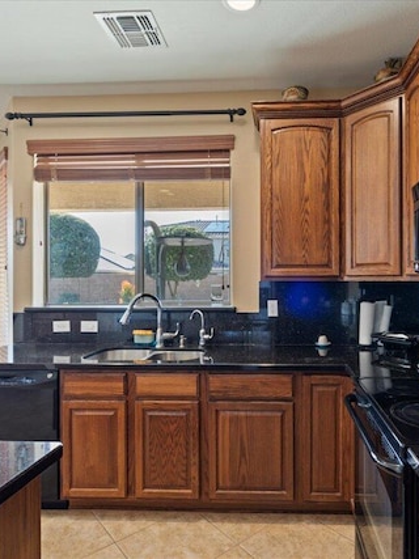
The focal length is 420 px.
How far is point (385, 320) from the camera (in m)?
2.609
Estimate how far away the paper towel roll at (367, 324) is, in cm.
260.7
